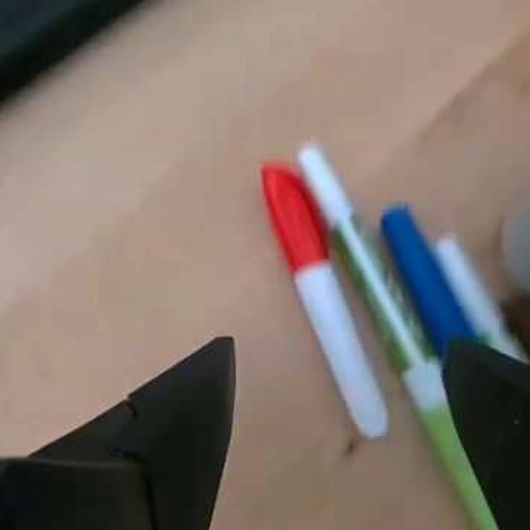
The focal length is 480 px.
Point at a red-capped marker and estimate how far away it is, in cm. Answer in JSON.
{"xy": [292, 206], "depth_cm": 15.0}
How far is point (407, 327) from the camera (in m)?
0.14
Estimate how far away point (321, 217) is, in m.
0.15
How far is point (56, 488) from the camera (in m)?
0.04
